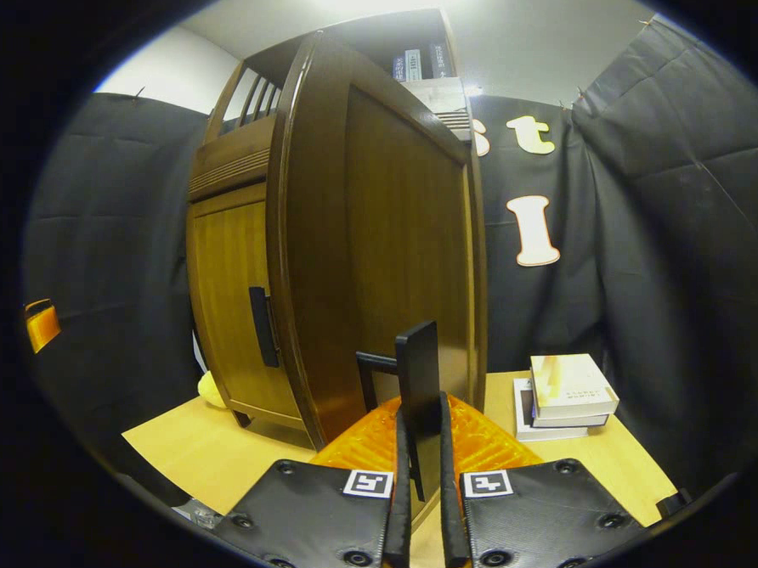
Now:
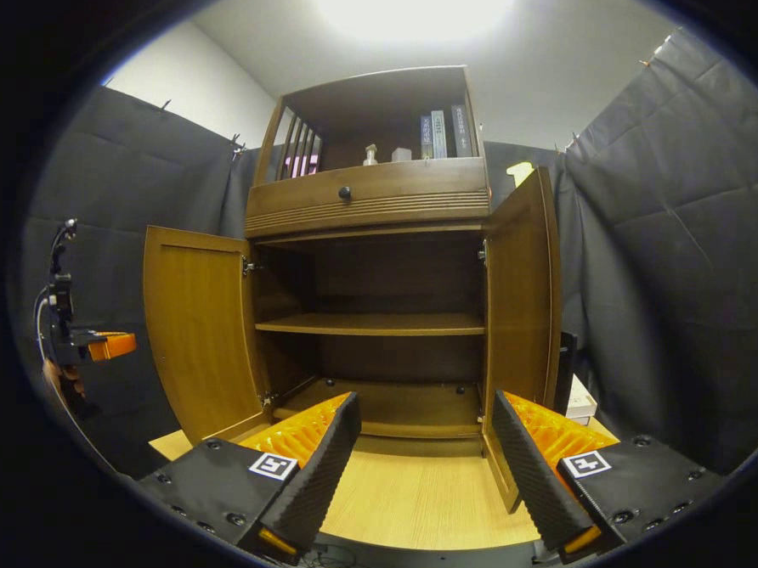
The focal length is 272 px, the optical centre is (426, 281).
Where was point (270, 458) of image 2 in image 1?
on the gripper
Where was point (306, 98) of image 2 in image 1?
[267, 56]
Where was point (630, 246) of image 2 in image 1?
[653, 205]
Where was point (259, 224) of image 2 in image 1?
[202, 183]
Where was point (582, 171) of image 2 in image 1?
[592, 126]
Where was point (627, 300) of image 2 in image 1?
[650, 268]
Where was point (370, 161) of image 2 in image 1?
hidden
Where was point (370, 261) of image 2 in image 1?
hidden
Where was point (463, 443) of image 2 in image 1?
hidden
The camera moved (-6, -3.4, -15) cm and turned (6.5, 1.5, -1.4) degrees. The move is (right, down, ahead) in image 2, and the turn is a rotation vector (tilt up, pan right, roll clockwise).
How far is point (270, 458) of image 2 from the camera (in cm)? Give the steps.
Same point in image 1: it moves with the camera, so can't triangulate
Depth by eye: about 6.1 cm
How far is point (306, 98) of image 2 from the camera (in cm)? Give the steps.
Same point in image 1: (267, 56)
Lens distortion: too large to triangulate
Depth by eye: about 62.2 cm
